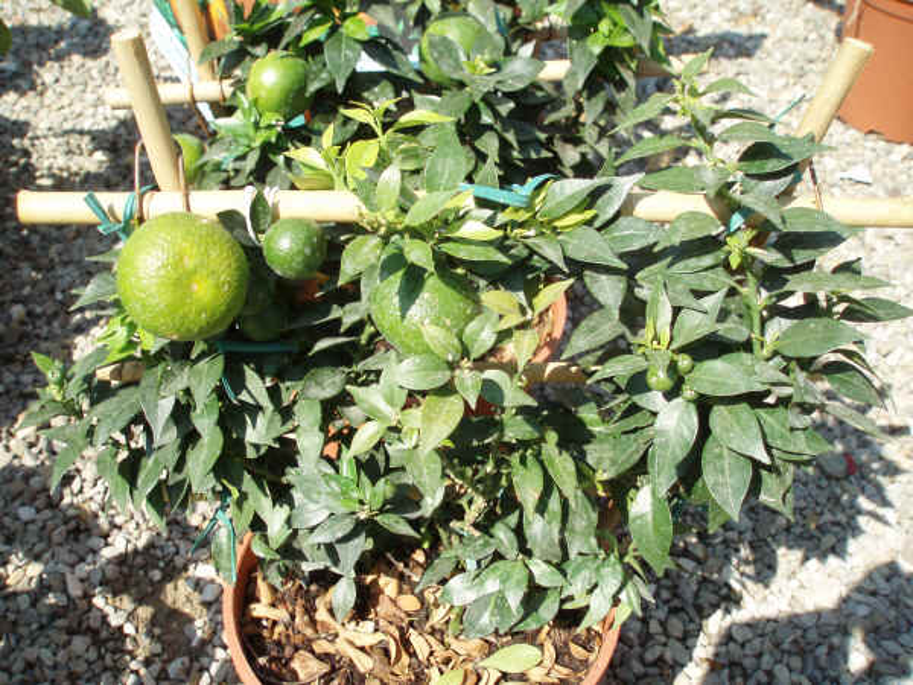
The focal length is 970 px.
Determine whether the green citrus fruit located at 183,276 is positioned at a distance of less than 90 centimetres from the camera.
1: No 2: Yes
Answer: 2
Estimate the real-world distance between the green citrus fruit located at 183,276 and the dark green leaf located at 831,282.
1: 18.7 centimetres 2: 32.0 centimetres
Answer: 2
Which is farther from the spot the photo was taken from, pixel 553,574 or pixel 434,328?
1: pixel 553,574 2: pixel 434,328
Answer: 1
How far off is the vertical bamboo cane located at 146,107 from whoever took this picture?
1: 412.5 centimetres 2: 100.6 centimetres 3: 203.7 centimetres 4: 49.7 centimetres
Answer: 4
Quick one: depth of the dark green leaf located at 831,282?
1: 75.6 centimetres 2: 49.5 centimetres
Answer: 2
